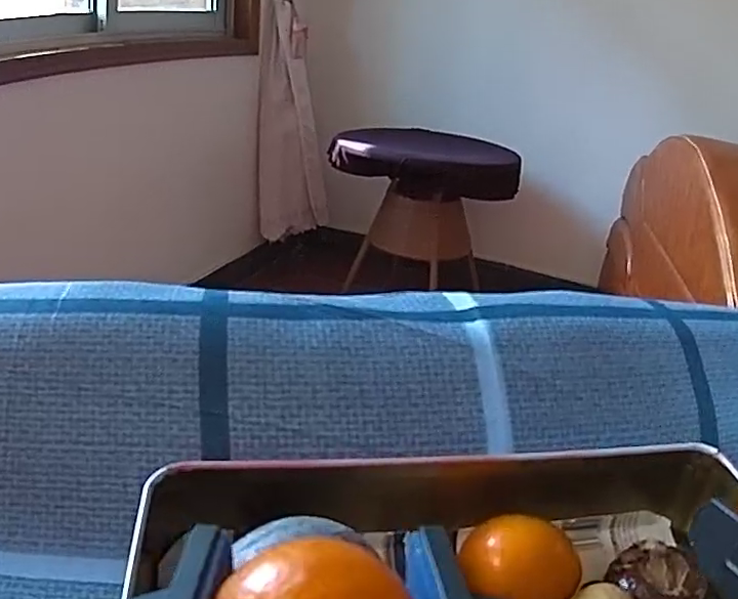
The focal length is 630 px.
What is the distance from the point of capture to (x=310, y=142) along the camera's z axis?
227.1cm

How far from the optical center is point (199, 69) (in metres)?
1.835

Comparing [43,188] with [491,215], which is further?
[491,215]

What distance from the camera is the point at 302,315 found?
245 mm

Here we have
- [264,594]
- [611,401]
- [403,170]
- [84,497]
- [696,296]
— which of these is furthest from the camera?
[403,170]

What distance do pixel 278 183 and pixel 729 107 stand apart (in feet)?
5.548

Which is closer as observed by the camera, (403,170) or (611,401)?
(611,401)

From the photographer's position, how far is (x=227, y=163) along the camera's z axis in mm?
2089

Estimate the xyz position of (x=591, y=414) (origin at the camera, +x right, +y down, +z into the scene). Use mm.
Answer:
(91, 44, 241)

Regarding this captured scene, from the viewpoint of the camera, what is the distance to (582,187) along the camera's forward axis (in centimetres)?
224.5

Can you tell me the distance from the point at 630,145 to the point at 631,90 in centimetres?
20.6

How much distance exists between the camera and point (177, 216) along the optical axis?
1891 millimetres

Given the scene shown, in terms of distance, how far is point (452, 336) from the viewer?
0.248 meters

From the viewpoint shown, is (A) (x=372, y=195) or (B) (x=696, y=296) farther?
(A) (x=372, y=195)

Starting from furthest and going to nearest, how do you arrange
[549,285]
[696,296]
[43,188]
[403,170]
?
[549,285] → [403,170] → [43,188] → [696,296]

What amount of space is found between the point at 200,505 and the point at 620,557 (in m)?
0.141

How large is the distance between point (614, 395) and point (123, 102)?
1.616 meters

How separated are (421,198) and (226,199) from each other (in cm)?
68.7

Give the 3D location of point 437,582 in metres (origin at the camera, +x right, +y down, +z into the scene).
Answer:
(0.012, 0.045, 0.093)

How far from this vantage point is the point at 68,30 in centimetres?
137.7

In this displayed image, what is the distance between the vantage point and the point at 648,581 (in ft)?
0.571

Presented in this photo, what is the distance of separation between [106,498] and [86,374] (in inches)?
1.86

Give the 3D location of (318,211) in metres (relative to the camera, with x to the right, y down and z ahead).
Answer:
(-0.195, -0.347, 2.443)
